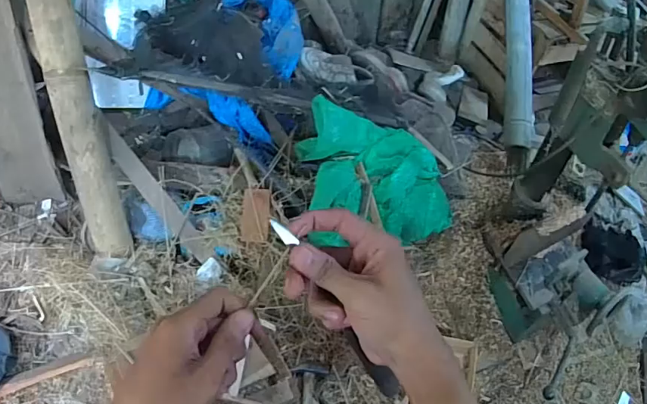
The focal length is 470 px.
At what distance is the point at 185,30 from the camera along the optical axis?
3.152 ft

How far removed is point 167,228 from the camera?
0.928 m

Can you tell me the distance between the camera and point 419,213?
3.280 ft

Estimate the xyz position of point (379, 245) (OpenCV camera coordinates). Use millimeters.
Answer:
(40, 30, 326)

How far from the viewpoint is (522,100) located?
1198mm

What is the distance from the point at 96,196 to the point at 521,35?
1193 millimetres

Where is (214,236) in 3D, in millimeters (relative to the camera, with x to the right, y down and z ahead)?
(-225, 72, 949)

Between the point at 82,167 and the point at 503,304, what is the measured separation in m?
0.912

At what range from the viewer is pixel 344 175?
977mm

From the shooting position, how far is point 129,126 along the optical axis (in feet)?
3.718

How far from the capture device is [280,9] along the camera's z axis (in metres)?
1.267

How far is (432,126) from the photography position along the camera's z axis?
127.9cm

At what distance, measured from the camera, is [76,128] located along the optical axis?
0.748 m

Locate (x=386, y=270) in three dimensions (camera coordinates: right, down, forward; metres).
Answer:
(0.044, 0.046, 0.314)
